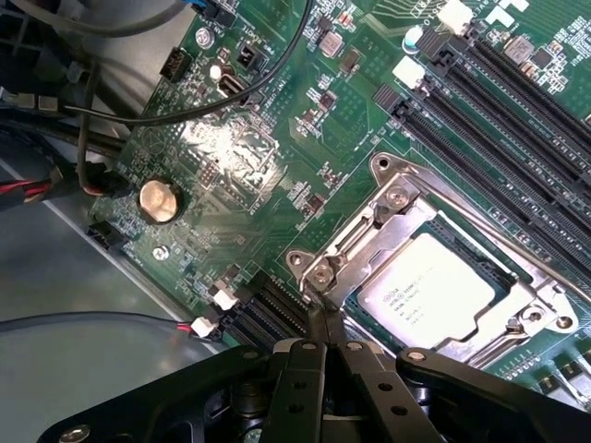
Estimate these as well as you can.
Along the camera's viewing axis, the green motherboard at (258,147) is 156 mm out.
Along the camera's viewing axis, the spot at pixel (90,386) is 134 mm out.
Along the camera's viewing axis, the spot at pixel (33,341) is 133 mm out.
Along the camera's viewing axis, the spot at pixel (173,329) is 177 mm out.
